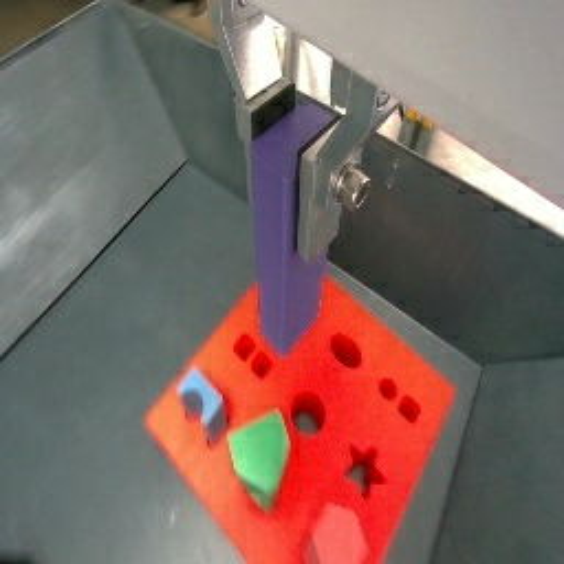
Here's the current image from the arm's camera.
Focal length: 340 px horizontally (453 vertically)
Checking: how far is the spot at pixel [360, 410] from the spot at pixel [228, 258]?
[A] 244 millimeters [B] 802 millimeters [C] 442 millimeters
[A]
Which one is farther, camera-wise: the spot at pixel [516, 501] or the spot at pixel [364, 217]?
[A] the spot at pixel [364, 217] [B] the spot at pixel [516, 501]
[A]
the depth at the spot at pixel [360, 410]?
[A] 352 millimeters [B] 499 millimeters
[A]
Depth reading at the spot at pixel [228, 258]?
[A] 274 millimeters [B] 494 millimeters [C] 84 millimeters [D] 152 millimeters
[B]
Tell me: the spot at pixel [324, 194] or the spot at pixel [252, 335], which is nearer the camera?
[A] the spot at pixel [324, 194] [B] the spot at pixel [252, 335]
[A]
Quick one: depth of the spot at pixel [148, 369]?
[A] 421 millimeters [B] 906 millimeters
[A]
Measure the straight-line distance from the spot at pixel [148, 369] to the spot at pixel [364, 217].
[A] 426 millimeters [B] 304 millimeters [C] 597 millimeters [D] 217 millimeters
[B]
